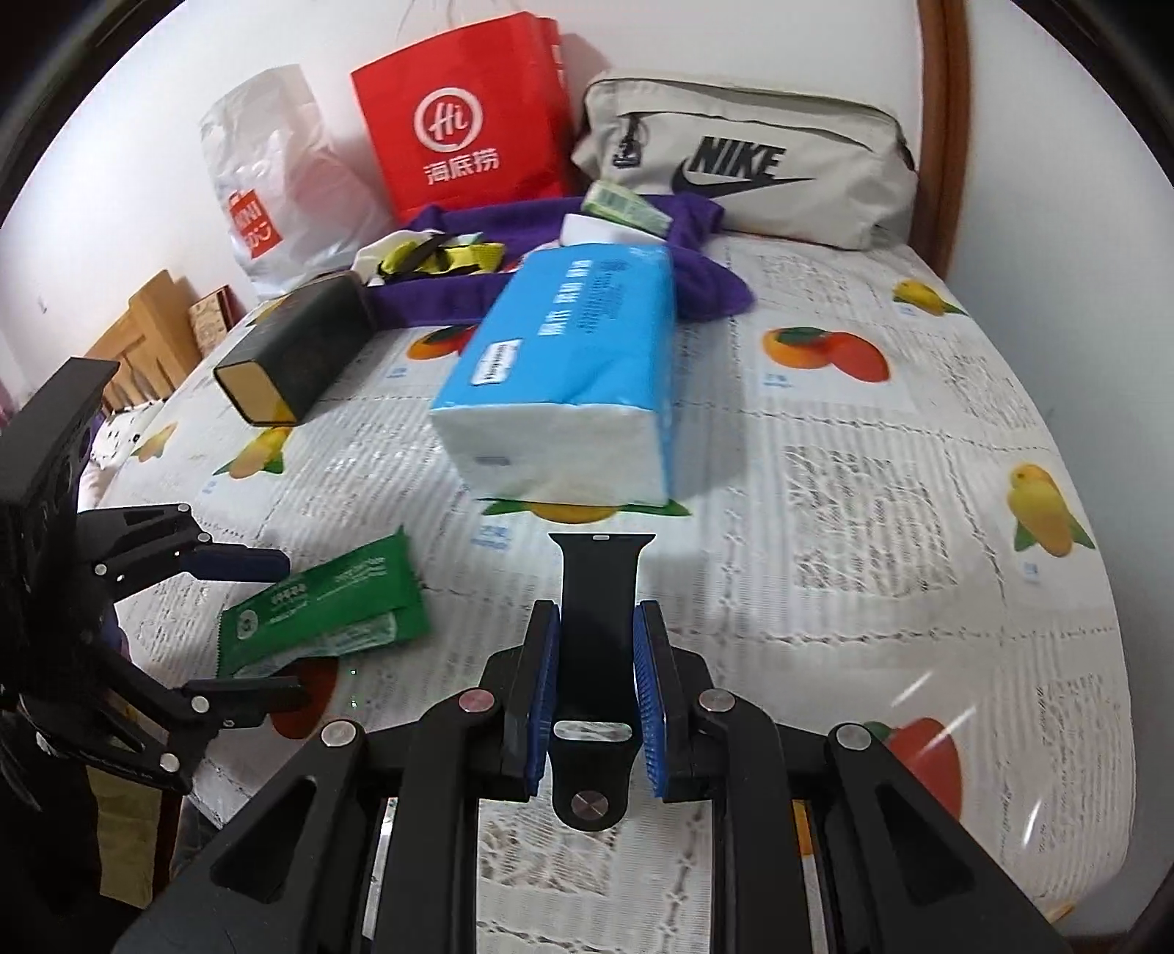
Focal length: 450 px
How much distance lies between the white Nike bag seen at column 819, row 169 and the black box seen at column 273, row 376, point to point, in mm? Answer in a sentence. The segment joining the white Nike bag seen at column 819, row 169 and the black box seen at column 273, row 376 has a length of 493 mm.
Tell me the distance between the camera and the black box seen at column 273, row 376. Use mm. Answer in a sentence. The black box seen at column 273, row 376 lies at roughly 236 mm from the camera.
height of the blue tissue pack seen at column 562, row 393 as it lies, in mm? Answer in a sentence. The blue tissue pack seen at column 562, row 393 stands 60 mm high.
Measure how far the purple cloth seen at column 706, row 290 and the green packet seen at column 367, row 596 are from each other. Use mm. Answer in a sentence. Taking depth into account, the purple cloth seen at column 706, row 290 and the green packet seen at column 367, row 596 are 260 mm apart.
